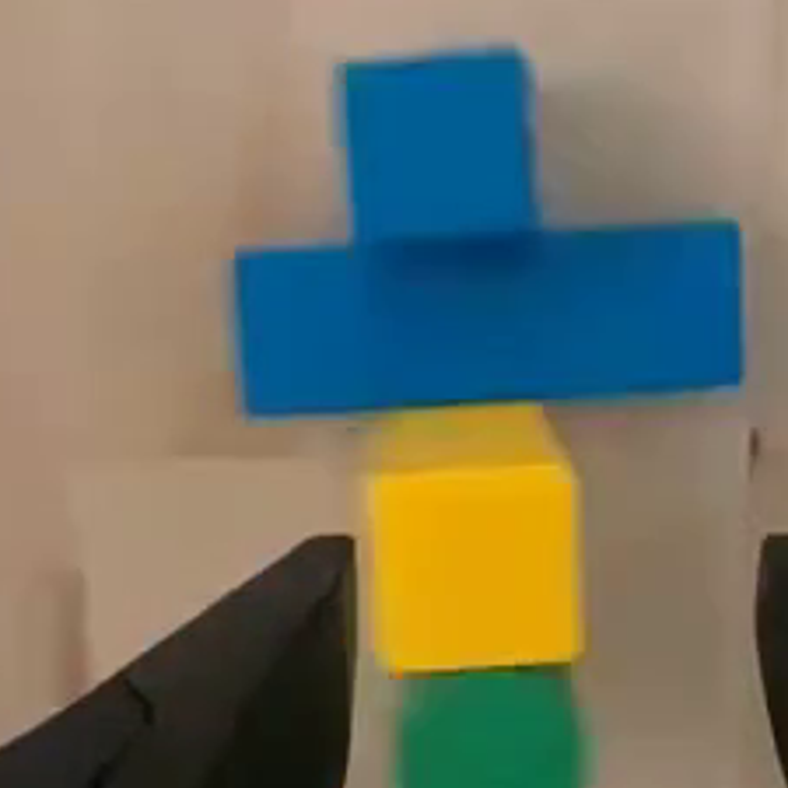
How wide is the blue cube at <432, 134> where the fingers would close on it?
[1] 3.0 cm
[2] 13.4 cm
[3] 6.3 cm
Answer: 1
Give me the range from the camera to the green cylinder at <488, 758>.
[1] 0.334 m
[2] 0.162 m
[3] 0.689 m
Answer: 2
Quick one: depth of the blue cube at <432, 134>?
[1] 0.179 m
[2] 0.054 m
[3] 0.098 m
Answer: 1
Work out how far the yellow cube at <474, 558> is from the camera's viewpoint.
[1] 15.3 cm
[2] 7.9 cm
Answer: 1
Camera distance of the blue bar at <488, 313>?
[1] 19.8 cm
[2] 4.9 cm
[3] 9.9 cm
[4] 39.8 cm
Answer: 1
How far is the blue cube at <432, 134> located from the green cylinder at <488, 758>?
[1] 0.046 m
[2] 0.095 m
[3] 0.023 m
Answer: 2
